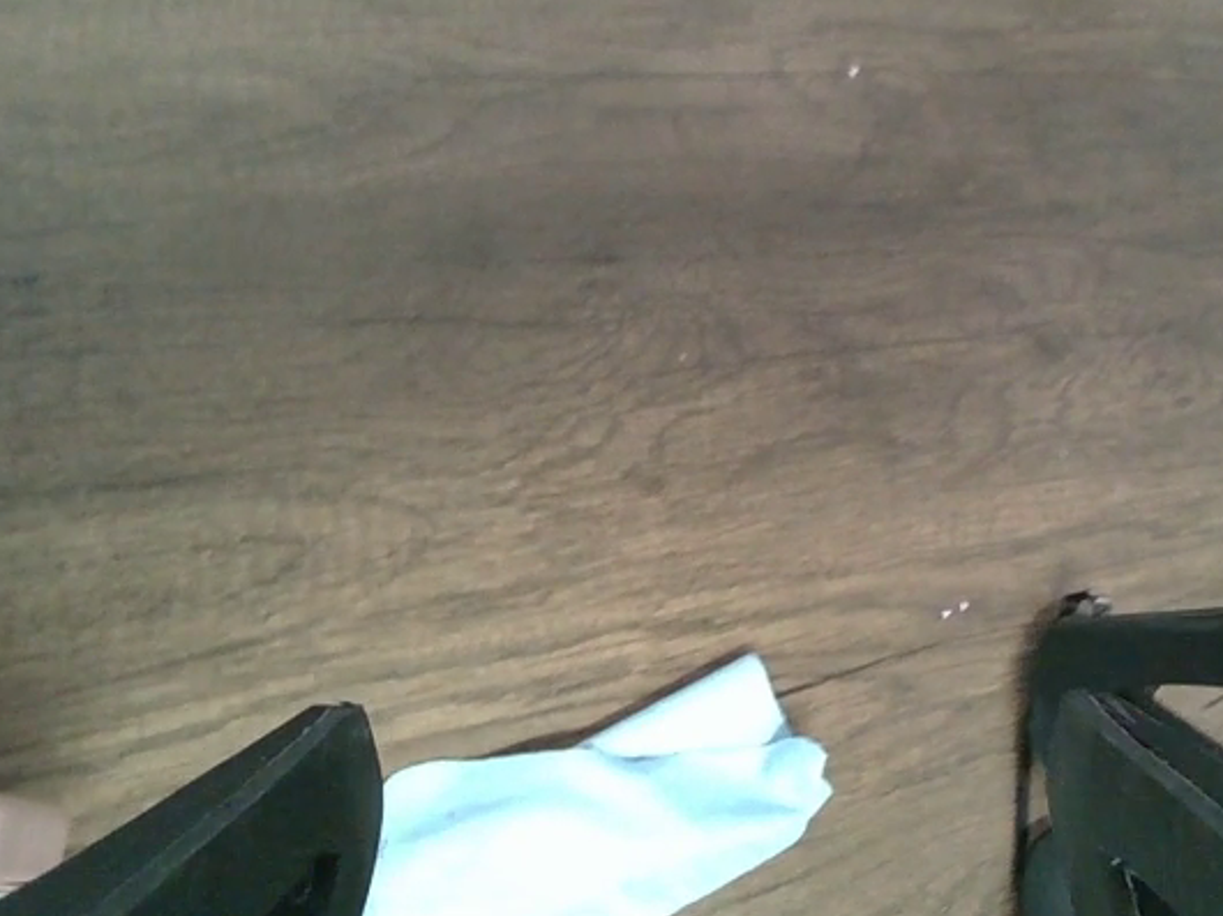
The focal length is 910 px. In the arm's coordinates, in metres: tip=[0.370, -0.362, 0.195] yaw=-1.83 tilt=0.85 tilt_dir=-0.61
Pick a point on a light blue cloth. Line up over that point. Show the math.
Light blue cloth: pixel (524, 859)
Where the gripper would land: (485, 754)
Offset right in the picture: about 0.011 m
Offset up in the picture: about -0.027 m
Picture right, in the arm's axes = (cos(yaw), sin(yaw)) = (cos(-1.83), sin(-1.83)) = (-0.256, -0.967)
Picture up, in the arm's axes = (-sin(yaw), cos(yaw)) = (0.967, -0.256)
Move = offset right * picture right + offset up * picture up = 0.011 * (-0.256, -0.967) + (-0.027) * (0.967, -0.256) = (-0.029, -0.004) m
Goal = tip + move = (0.370, -0.362) + (-0.029, -0.004) = (0.341, -0.366) m
Distance to move = sqrt((-0.029)^2 + (-0.004)^2) = 0.029 m
Already lined up (within 0.02 m)? 0.029 >= 0.02, so no
